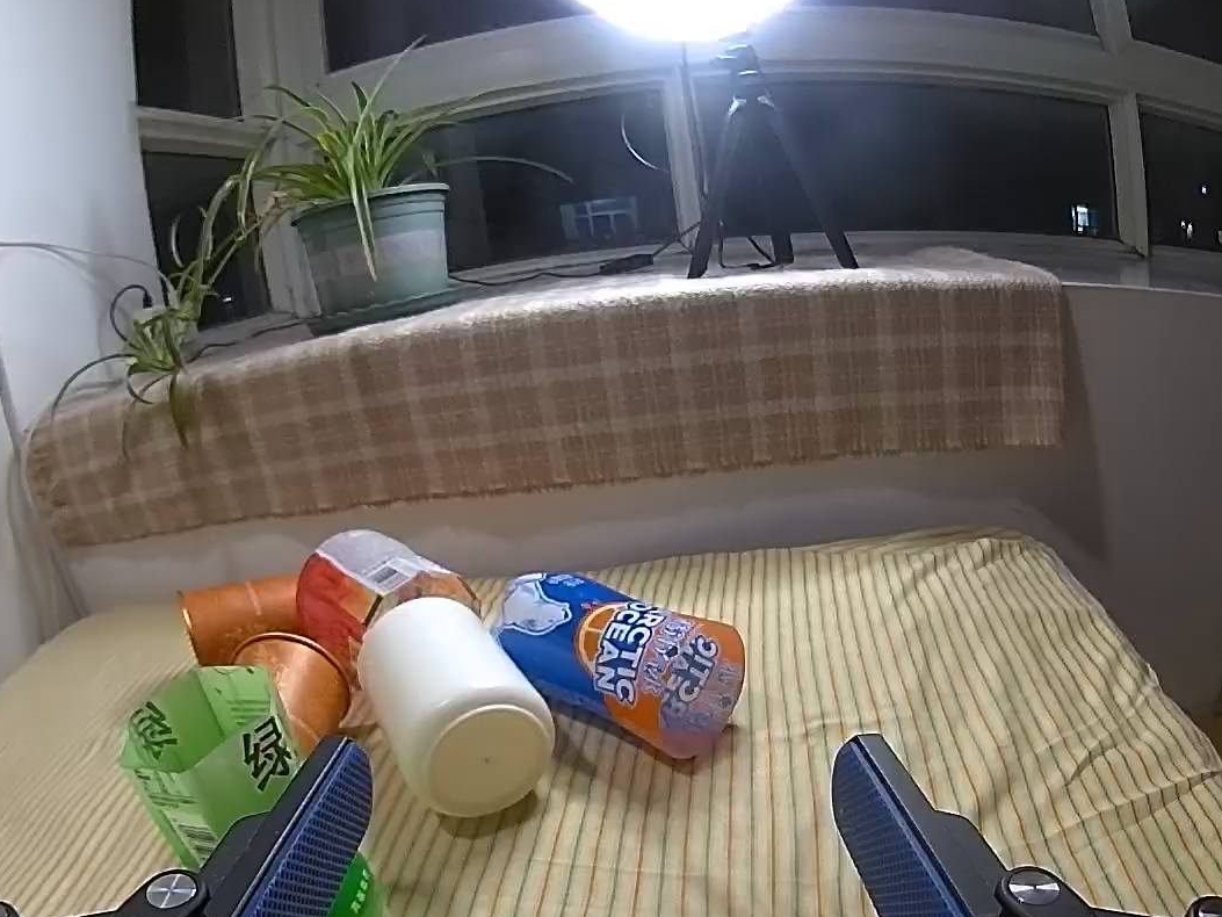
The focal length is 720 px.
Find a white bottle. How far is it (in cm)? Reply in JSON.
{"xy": [464, 726], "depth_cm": 27.9}
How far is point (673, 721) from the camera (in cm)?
30.7
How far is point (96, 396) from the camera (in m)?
0.57
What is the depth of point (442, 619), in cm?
34.0
